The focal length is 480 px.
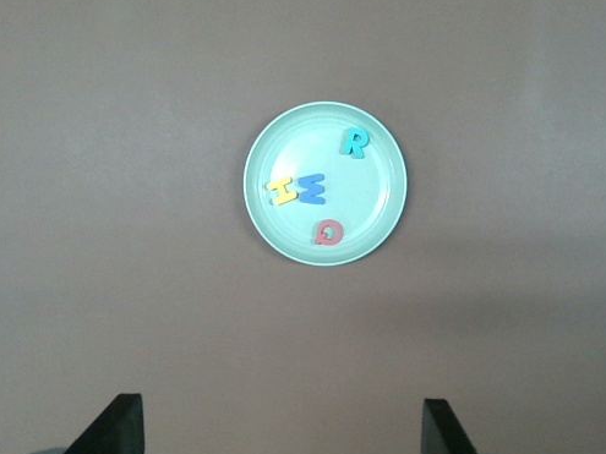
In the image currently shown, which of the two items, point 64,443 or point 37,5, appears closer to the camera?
point 37,5

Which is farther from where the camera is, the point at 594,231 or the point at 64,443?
the point at 64,443

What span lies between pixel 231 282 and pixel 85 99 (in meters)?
0.298

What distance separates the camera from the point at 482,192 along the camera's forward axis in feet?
1.978

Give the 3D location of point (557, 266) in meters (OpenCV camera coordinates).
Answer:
(0.332, 0.051, 0.607)

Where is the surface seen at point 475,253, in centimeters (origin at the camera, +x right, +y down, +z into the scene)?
(22.4, 3.5, 60.9)

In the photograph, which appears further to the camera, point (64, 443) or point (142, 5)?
point (64, 443)

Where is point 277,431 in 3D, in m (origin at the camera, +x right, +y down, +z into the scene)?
(-0.035, 0.279, 0.636)

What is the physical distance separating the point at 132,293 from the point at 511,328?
0.502 metres

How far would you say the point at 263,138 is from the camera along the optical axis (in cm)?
58.7

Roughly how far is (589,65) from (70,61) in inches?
25.70

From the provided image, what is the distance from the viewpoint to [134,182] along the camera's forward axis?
618 mm

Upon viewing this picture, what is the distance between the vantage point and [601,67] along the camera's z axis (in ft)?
1.926

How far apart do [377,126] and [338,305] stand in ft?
0.763

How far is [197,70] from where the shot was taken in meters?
0.605

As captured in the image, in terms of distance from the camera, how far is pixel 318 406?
632 millimetres

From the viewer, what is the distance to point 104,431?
0.124m

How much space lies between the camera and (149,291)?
628 mm

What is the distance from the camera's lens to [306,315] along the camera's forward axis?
0.623m

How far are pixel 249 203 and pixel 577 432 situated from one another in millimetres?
537

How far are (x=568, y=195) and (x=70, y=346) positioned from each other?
68.6 cm
